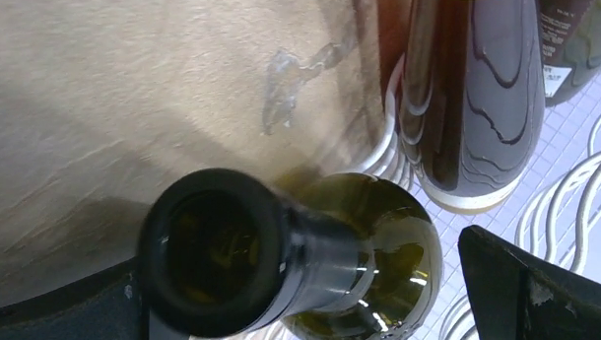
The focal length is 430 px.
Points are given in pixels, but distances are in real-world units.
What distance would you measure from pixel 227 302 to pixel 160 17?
58 mm

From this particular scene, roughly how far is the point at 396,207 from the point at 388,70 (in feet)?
0.250

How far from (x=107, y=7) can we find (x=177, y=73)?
2.4 centimetres

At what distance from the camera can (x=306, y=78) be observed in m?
0.150

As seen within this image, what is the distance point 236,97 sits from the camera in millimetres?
125

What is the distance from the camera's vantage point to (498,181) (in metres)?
0.219

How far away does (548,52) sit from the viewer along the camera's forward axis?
0.715 ft

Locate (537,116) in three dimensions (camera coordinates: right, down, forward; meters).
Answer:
(0.102, -0.023, 0.176)

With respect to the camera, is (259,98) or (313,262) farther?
(259,98)

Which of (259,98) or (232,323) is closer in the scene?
(232,323)

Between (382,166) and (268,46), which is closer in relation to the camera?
(268,46)

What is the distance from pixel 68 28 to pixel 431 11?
0.284ft

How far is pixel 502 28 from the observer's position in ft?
0.381

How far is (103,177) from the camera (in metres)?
0.104

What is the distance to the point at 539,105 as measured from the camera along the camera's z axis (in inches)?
6.75

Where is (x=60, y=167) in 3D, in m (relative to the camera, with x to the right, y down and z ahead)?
(-0.049, 0.000, 0.093)

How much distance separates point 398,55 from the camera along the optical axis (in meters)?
0.203
